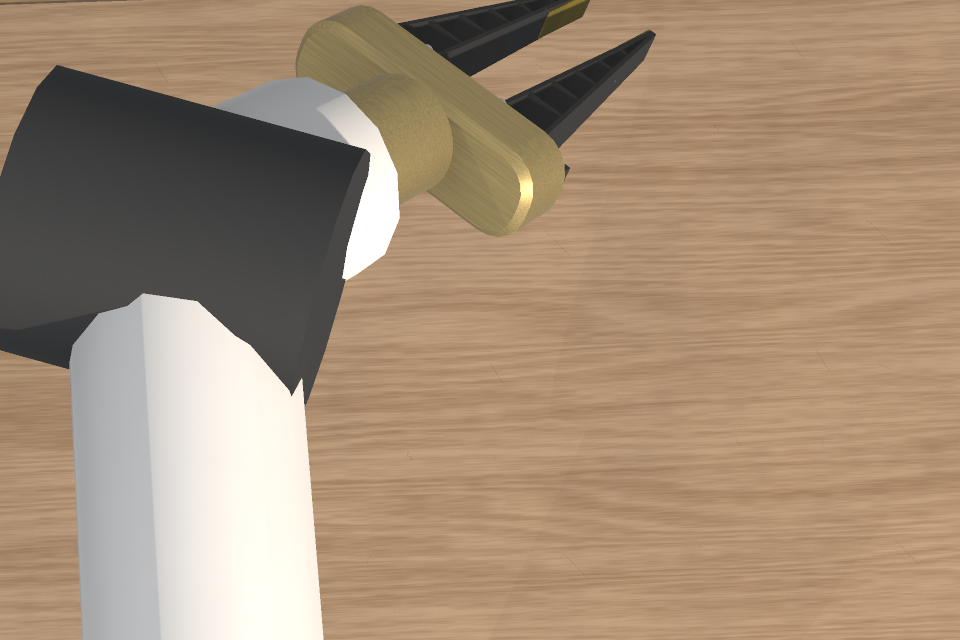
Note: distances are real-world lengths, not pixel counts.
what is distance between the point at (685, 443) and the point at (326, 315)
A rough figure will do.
51 centimeters
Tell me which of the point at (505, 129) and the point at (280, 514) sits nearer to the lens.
The point at (280, 514)
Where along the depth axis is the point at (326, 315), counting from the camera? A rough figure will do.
78 centimeters
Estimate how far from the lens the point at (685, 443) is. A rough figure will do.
126 centimeters
